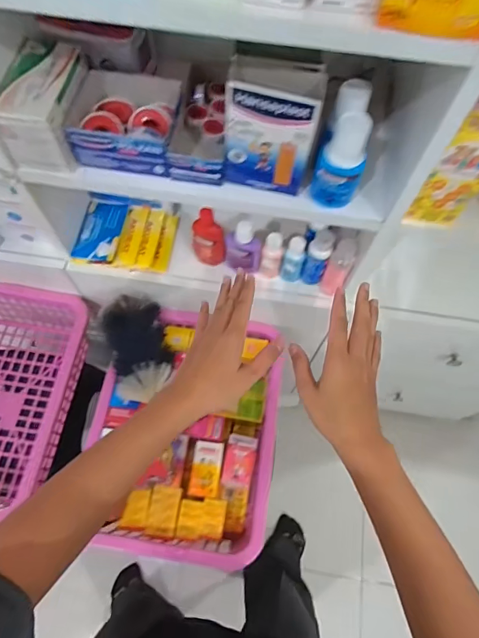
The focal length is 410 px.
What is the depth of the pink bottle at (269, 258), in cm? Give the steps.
Edge pixels: (275, 231), (268, 278)
True size ≈ 7.8 cm
Size in the image = sqrt((275 - 268)^2 + (278 - 231)^2) = 48 px
Depth = focal length * true size / size in the image = 410 * 7.8 / 48 = 66.6 cm
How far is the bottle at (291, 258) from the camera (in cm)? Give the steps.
Edge pixels: (298, 235), (288, 281)
True size ≈ 7.9 cm
Size in the image = sqrt((298 - 288)^2 + (281 - 235)^2) = 47 px
Depth = focal length * true size / size in the image = 410 * 7.9 / 47 = 68.9 cm
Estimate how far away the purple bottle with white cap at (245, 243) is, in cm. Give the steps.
Edge pixels: (245, 219), (244, 271)
True size ≈ 8.4 cm
Size in the image = sqrt((245 - 244)^2 + (271 - 219)^2) = 52 px
Depth = focal length * true size / size in the image = 410 * 8.4 / 52 = 66.2 cm
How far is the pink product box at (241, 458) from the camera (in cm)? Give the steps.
Edge pixels: (243, 435), (234, 489)
True size ≈ 9.6 cm
Size in the image = sqrt((243 - 234)^2 + (489 - 435)^2) = 55 px
Depth = focal length * true size / size in the image = 410 * 9.6 / 55 = 71.6 cm
